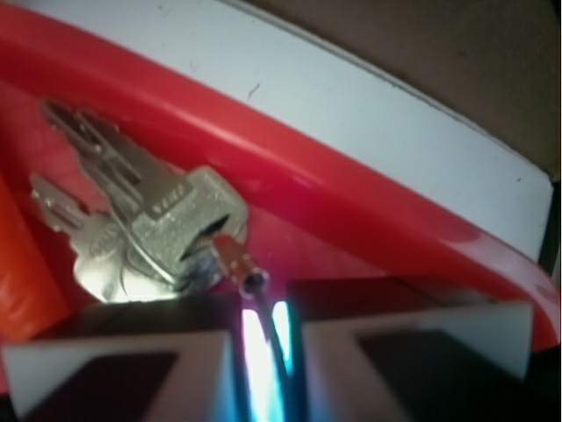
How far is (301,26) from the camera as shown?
0.096 metres

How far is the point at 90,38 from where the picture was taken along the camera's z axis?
64 mm

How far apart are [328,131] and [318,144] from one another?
0.030 meters

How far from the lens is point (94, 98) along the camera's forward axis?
68 millimetres

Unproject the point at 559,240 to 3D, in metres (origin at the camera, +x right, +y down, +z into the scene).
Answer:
(0.116, 0.010, 0.102)

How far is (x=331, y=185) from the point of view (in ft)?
0.215

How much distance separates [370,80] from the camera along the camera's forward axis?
9.9cm

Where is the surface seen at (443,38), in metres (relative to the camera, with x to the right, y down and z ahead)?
(0.052, -0.052, 0.079)

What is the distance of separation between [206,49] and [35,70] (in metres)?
0.049

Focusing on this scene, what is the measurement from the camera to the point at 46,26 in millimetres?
64

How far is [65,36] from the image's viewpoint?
6.4cm

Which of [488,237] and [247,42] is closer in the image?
[488,237]

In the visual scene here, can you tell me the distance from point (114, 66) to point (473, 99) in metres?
0.109

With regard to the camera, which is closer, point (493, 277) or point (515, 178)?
point (493, 277)

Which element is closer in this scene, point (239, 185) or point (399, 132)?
point (239, 185)

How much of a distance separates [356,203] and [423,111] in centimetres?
5.9

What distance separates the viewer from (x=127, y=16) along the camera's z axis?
0.089 m

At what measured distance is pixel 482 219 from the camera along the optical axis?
97 mm

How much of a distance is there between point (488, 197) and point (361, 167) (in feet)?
0.212

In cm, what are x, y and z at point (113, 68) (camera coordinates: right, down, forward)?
(-3.5, -3.4, 6.4)
